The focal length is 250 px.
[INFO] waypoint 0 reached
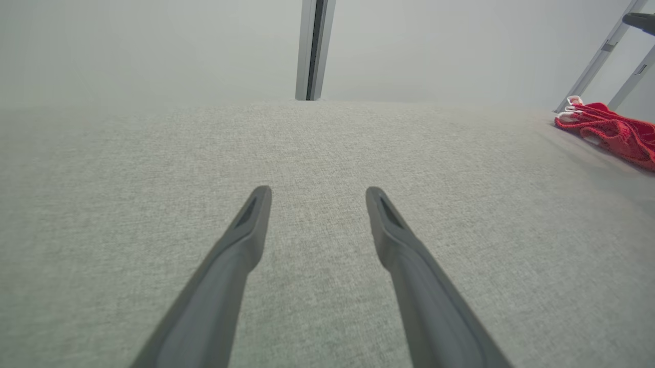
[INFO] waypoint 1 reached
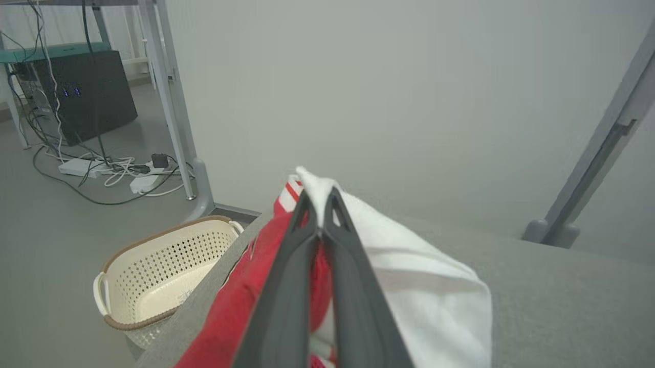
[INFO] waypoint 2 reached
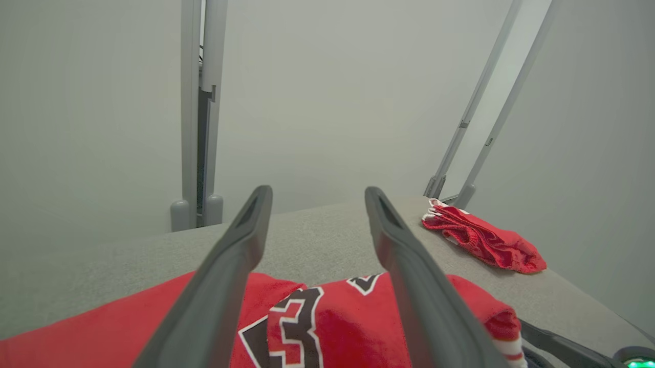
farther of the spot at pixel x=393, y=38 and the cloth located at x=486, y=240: The spot at pixel x=393, y=38.
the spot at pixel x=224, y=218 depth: 26.4 inches.
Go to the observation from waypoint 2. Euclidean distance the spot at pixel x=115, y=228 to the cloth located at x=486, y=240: 27.8 inches.
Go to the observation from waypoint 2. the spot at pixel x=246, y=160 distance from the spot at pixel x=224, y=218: 6.7 inches.
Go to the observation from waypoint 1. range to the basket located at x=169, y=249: 26.3 inches.
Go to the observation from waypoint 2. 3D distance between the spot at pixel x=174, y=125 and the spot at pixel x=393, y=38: 23.5 inches.
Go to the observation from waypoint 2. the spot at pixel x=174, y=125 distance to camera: 19.6 inches.
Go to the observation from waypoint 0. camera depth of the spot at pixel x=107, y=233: 5.3 inches.
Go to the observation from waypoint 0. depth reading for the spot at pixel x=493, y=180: 8.7 inches.
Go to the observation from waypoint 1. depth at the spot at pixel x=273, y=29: 21.8 inches.
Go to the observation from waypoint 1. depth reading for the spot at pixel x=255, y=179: 31.0 inches.
